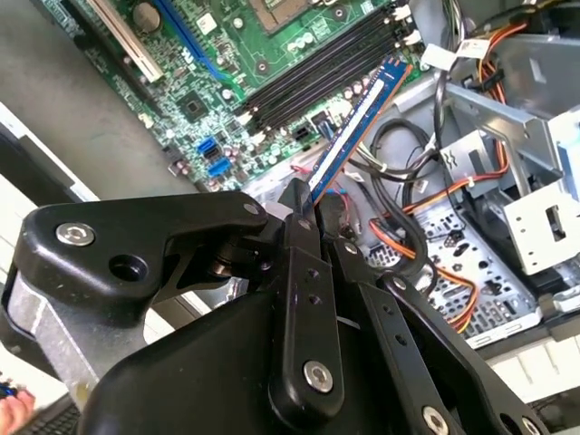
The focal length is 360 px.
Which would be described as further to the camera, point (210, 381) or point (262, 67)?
point (262, 67)

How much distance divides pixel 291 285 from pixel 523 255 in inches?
8.24

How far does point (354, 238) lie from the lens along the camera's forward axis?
0.379 meters

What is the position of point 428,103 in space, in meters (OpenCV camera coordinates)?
(0.131, -0.107, 0.337)

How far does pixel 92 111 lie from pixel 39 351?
9.95 inches

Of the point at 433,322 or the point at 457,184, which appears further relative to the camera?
the point at 457,184

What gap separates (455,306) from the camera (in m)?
0.297

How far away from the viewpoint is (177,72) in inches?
12.02

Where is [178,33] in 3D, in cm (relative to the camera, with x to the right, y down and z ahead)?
(-9.1, -15.0, 29.1)

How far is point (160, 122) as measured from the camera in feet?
1.077

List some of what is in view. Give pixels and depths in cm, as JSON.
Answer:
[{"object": "ram", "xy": [358, 118], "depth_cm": 14.1}]

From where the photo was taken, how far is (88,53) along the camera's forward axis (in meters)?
0.299

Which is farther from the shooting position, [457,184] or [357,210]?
[357,210]

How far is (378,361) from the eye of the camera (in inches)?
3.04

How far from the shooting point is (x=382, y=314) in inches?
3.51

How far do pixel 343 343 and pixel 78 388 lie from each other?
2.11 inches

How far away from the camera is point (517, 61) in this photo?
274mm
